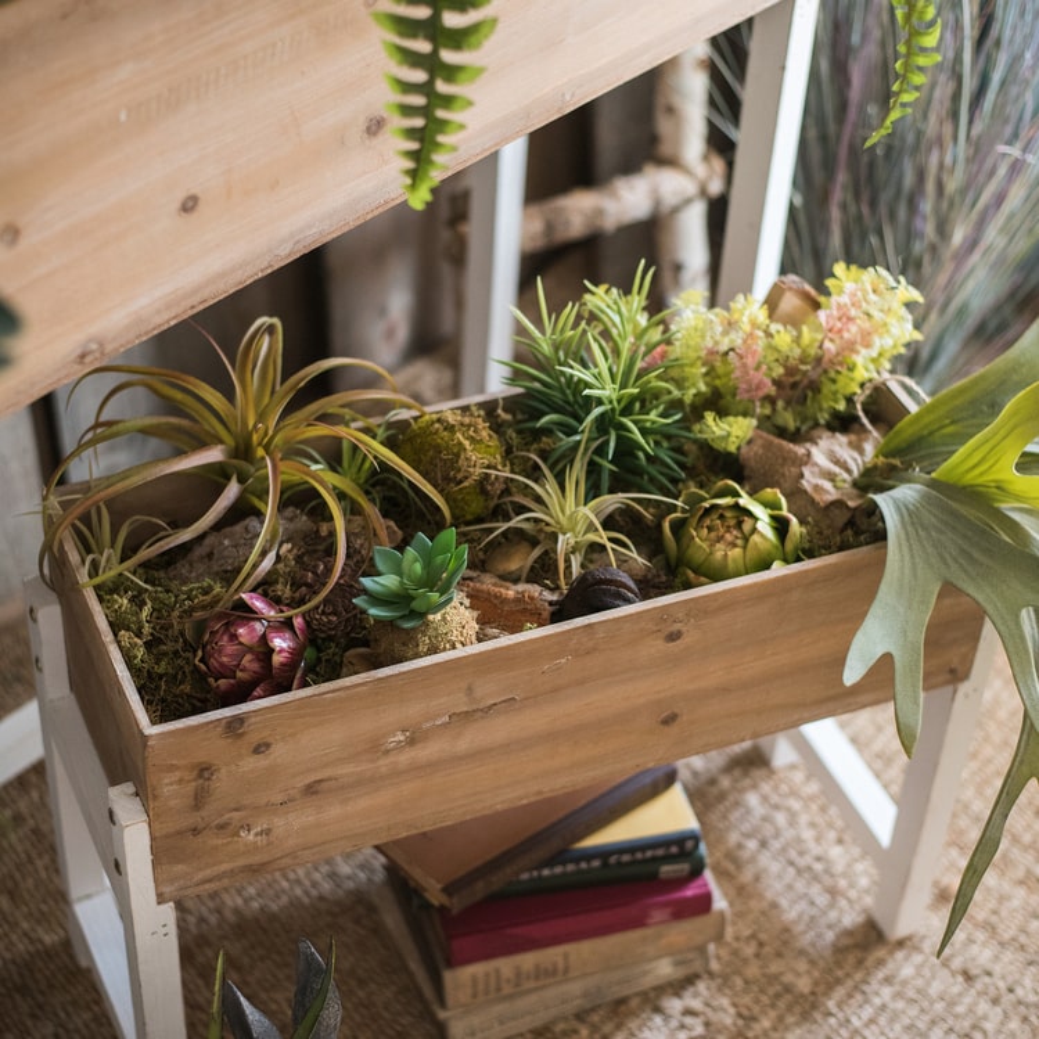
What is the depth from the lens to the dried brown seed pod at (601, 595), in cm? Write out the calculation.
Opposite edges: (550, 615), (640, 592)
Real size across the view ≈ 7.7 cm
Size in the image = sqrt((640 - 550)^2 + (615 - 592)^2) = 93 px
Focal length ≈ 1380 px
Distance = focal length * real size / size in the image = 1380 * 7.7 / 93 = 114.3 cm
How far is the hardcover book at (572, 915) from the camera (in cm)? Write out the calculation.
Opposite edges: (440, 941), (708, 884)
Real size across the view ≈ 28.6 cm
Size in the image = sqrt((708 - 440)^2 + (941 - 884)^2) = 274 px
Distance = focal length * real size / size in the image = 1380 * 28.6 / 274 = 144.0 cm
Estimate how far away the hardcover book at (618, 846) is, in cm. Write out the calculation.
Opposite edges: (498, 895), (682, 786)
Real size across the view ≈ 22.5 cm
Size in the image = sqrt((682 - 498)^2 + (895 - 786)^2) = 214 px
Distance = focal length * real size / size in the image = 1380 * 22.5 / 214 = 145.1 cm
